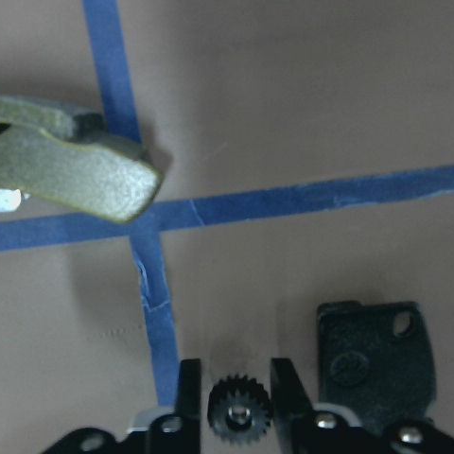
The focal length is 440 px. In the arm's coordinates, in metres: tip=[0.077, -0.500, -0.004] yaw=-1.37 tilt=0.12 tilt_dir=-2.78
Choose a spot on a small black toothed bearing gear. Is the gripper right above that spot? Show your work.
Small black toothed bearing gear: at (238, 414)
Spot straight below the gripper: (235, 385)
Error right in the picture ~ 0.000 m
Error up in the picture ~ -0.003 m
Picture right, in the arm's axes = (cos(yaw), sin(yaw)) = (cos(-1.37), sin(-1.37)) = (0.199, -0.980)
Picture up, in the arm's axes = (-sin(yaw), cos(yaw)) = (0.980, 0.199)
Move = error right * picture right + error up * picture up = 0.000 * (0.199, -0.980) + (-0.003) * (0.980, 0.199) = (-0.003, -0.001) m
Goal = tip + move = (0.077, -0.500) + (-0.003, -0.001) = (0.074, -0.501) m
Length of the move = sqrt((-0.003)**2 + (-0.001)**2) = 0.003 m
Lined up (within 0.02 m)? 0.003 < 0.02, so yes
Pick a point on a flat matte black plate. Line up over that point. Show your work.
Flat matte black plate: at (376, 353)
Spot straight below the gripper: (235, 385)
Error right in the picture ~ 0.049 m
Error up in the picture ~ 0.015 m
Picture right, in the arm's axes = (cos(yaw), sin(yaw)) = (cos(-1.37), sin(-1.37)) = (0.199, -0.980)
Picture up, in the arm's axes = (-sin(yaw), cos(yaw)) = (0.980, 0.199)
Move = error right * picture right + error up * picture up = 0.049 * (0.199, -0.980) + 0.015 * (0.980, 0.199) = (0.024, -0.045) m
Goal = tip + move = (0.077, -0.500) + (0.024, -0.045) = (0.101, -0.545) m
Length of the move = sqrt(0.024**2 + (-0.045)**2) = 0.051 m
Lined up before moving (within 0.02 m)? 0.051 >= 0.02, so no
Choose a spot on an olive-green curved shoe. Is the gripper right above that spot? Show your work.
Olive-green curved shoe: at (39, 175)
Spot straight below the gripper: (235, 385)
Error right in the picture ~ -0.055 m
Error up in the picture ~ 0.081 m
Picture right, in the arm's axes = (cos(yaw), sin(yaw)) = (cos(-1.37), sin(-1.37)) = (0.199, -0.980)
Picture up, in the arm's axes = (-sin(yaw), cos(yaw)) = (0.980, 0.199)
Move = error right * picture right + error up * picture up = -0.055 * (0.199, -0.980) + 0.081 * (0.980, 0.199) = (0.068, 0.070) m
Goal = tip + move = (0.077, -0.500) + (0.068, 0.070) = (0.145, -0.430) m
Length of the move = sqrt(0.068**2 + 0.070**2) = 0.098 m
Lined up (within 0.02 m)? 0.098 >= 0.02, so no
